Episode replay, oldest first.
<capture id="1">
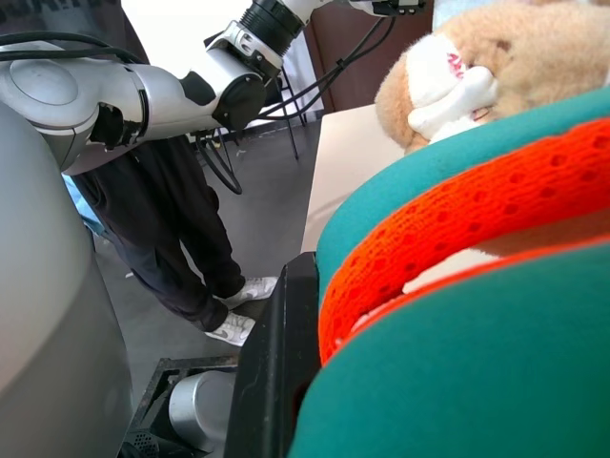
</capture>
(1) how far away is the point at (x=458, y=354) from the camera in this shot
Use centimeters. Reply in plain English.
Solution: I'd estimate 5.1cm.
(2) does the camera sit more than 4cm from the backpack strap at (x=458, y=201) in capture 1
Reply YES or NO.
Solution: YES
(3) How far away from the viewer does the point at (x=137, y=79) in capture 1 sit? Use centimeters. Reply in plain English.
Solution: Close to 31.4cm.
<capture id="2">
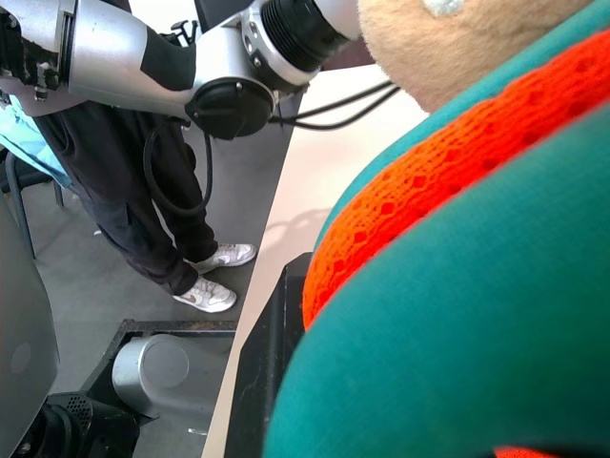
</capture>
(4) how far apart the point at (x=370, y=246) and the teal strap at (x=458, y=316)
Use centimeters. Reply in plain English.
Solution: The distance is about 1.5cm.
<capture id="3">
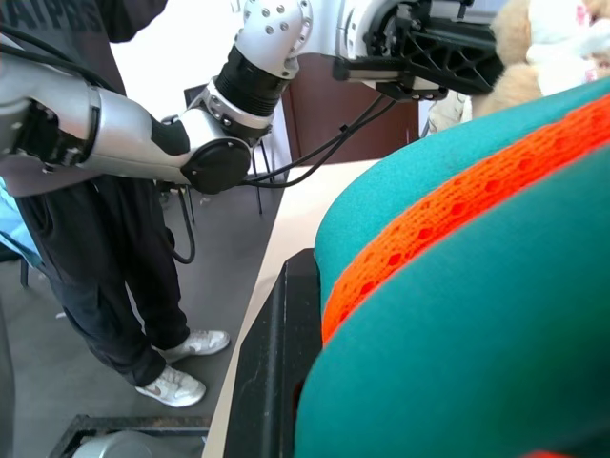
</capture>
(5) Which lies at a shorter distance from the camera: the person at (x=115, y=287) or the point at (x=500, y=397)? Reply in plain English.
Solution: The point at (x=500, y=397) sits closer.
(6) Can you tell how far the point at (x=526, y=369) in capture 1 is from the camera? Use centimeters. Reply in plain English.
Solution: I'd estimate 4.8cm.
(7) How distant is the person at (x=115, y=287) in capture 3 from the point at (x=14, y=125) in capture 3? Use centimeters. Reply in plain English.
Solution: roughly 72.5cm
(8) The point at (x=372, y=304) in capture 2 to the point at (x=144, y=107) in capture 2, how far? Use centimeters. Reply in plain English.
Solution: They're about 26.7cm apart.
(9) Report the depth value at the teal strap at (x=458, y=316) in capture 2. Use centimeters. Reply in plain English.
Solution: The depth is 5.0cm.
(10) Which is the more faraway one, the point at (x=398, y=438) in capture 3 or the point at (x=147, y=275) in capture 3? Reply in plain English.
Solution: I think the point at (x=147, y=275) in capture 3.
